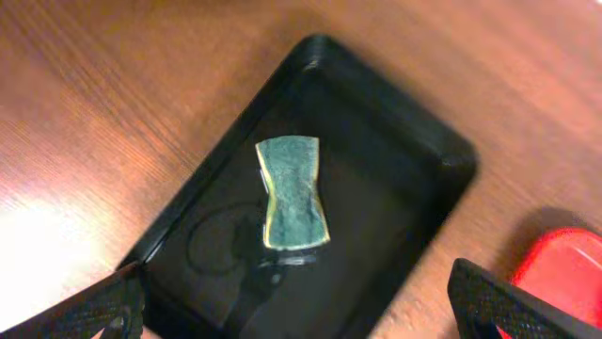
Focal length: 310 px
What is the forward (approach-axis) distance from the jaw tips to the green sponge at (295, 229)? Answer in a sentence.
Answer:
The gripper's remaining advance to be level with the green sponge is 13.4 cm.
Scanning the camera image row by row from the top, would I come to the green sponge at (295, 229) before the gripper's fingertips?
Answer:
Yep.
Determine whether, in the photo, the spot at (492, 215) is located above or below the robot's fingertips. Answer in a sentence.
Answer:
The spot at (492, 215) appears above the robot's fingertips in the photo.
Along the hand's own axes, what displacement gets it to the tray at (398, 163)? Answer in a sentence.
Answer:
Shift 9.3 cm to the right, 5.0 cm down and 19.4 cm forward.
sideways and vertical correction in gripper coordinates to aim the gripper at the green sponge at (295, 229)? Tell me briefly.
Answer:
Move 0.4 cm to the left and 8.2 cm down.
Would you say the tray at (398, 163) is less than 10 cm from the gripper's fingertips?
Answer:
Nope
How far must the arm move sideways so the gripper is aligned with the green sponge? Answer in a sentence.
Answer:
Taken left-right from the claw, the green sponge is located 0.4 cm to the left.
